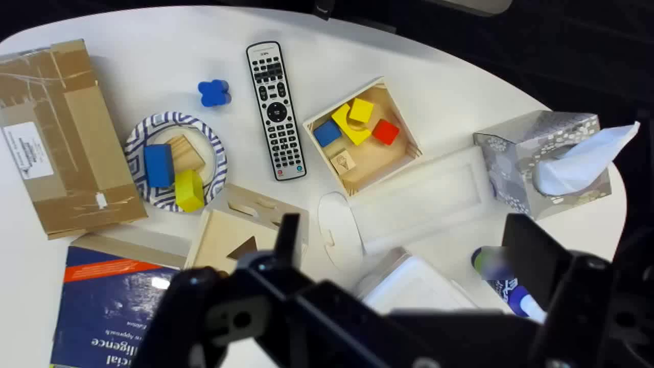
How far from the camera would you say the remote at pixel (277, 112) is? Measure in centimetres.
=> 56
I'd like the distance from the camera to pixel (608, 178). Measure in centimetres.
=> 50
Find the real distance, not the image one, between the tray at pixel (381, 163) and the plate at pixel (218, 159). Measure in centimetres.
=> 26
Depth reading at pixel (329, 79)? Measure in centimetres.
=> 58
What depth would a depth sensor at the camera report for the tray at pixel (381, 163)? Measure in centimetres.
=> 61
Given pixel (91, 253) and pixel (235, 212), return the one closer to the camera.
=> pixel (235, 212)
